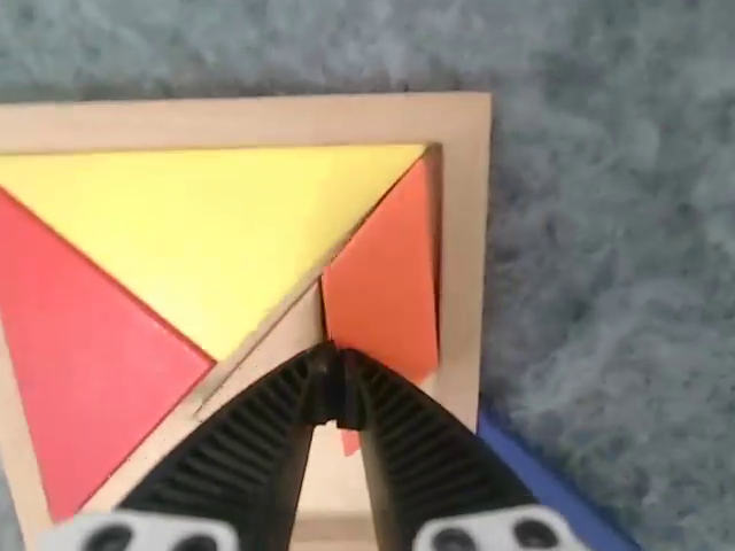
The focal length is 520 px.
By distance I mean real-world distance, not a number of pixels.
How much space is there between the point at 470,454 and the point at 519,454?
46 mm

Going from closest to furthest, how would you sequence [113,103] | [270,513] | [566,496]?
[270,513] → [113,103] → [566,496]

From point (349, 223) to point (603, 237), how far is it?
0.194 ft

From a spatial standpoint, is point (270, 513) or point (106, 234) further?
point (106, 234)

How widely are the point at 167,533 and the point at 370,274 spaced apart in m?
0.065

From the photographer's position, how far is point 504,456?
0.130 meters

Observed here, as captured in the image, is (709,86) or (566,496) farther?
(566,496)

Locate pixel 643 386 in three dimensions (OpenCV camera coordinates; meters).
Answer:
(0.071, 0.029, 0.132)

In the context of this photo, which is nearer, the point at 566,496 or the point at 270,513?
the point at 270,513

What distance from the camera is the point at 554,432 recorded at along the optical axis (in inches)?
5.37

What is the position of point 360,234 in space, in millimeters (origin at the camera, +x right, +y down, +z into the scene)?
(0, -8, 116)

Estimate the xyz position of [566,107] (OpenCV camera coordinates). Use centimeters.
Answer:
(4.4, -3.5, 11.3)

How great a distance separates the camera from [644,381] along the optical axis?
131 mm

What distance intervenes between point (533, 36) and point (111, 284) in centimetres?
10.6

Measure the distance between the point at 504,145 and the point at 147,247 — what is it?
0.273 ft

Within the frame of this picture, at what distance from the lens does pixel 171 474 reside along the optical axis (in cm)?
8.4

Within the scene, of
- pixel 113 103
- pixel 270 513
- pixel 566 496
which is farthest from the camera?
pixel 566 496

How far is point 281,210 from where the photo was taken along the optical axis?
0.376 feet

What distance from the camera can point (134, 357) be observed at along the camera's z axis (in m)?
0.124

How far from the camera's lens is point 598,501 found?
142 millimetres

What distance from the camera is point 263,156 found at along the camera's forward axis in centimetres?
11.1

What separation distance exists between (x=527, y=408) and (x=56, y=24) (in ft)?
0.463

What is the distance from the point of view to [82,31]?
0.112m
